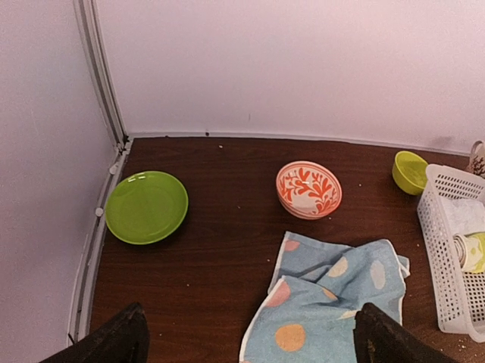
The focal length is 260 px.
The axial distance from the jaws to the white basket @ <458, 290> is 13.5 cm.
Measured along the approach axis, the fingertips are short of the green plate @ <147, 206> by 31.2 cm.
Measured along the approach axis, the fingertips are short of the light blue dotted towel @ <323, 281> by 19.9 cm.
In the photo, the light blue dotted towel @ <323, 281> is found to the right of the gripper.
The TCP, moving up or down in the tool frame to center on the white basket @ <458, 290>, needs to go 17.6 cm down.
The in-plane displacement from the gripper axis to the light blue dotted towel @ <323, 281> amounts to 10.7 cm to the right and 18.1 cm down.
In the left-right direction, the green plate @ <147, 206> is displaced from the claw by 18.4 cm to the left.
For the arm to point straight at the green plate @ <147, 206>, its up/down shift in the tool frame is 11.6 cm down.
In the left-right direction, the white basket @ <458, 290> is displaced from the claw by 32.7 cm to the right.
